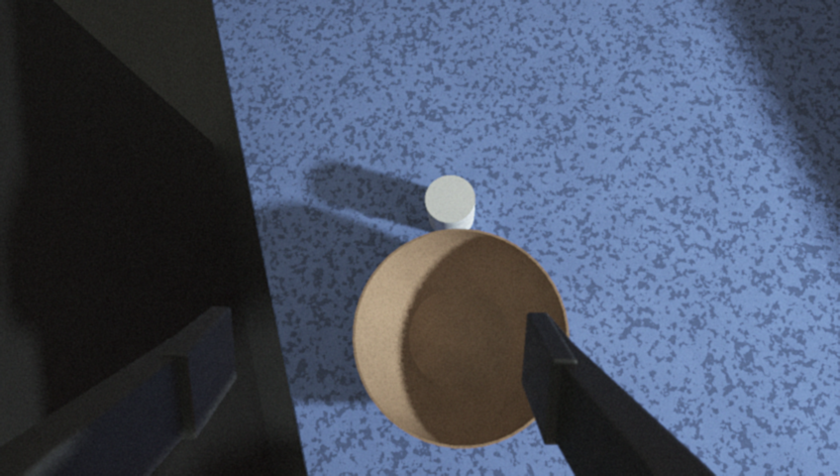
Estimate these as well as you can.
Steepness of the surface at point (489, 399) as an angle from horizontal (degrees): 49
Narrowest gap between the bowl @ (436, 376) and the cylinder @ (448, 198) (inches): 0.5
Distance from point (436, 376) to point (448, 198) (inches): 5.8
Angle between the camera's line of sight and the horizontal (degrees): 75
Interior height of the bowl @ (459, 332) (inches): 2.4
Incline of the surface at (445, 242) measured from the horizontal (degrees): 70
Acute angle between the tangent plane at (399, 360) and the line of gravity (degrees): 41
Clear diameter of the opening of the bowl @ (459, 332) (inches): 6.1
